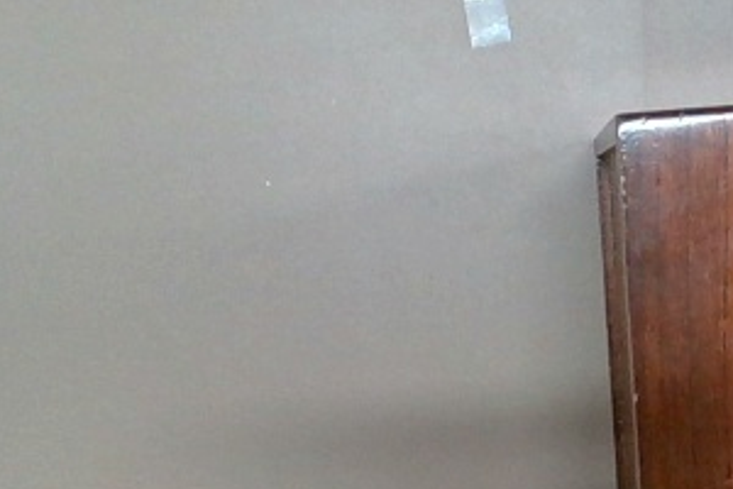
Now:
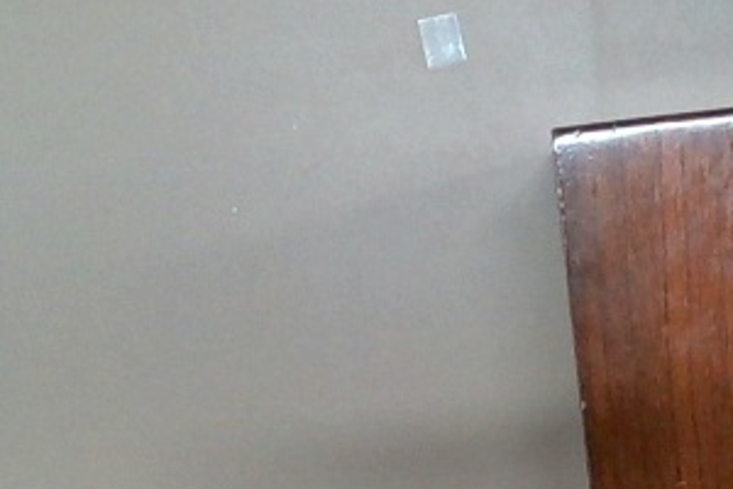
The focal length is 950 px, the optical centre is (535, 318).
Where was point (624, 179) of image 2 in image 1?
[689, 169]
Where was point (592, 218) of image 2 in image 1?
[654, 208]
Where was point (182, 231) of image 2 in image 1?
[213, 202]
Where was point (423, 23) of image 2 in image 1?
[469, 1]
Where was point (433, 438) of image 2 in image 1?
[460, 424]
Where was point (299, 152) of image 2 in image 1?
[336, 128]
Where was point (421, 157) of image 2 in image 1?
[461, 138]
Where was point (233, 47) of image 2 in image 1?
[274, 17]
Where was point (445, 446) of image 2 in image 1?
[472, 432]
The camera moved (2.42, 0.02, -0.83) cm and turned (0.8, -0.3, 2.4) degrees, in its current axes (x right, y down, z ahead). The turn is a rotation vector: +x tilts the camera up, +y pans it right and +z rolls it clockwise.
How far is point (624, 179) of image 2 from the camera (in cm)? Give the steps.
Same point in image 1: (689, 169)
Lens distortion: small
Without the rotation = (689, 169) rotated by (-0.8, 0.3, -2.4) degrees = (688, 176)
Disparity in x = 688 - 624 = 64 px
Pixels from centre = 688 - 535 = 153 px
Depth = (focal length * move right - pixels from centre * move ahead) / disparity = (950 * 2.42 - 153 * (-0.83)) / 64 = (2299 - (-126.99)) / 64 = 2425.99 / 64 = 37.9 cm
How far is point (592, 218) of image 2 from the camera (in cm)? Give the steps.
Same point in image 1: (654, 208)
Lens distortion: small
Without the rotation = (654, 208) rotated by (-0.8, 0.3, -2.4) degrees = (654, 216)
Disparity in x = 654 - 592 = 62 px
Pixels from centre = 654 - 535 = 119 px
Depth = (focal length * move right - pixels from centre * move ahead) / disparity = (950 * 2.42 - 119 * (-0.83)) / 62 = (2299 - (-98.77)) / 62 = 2397.77 / 62 = 38.7 cm
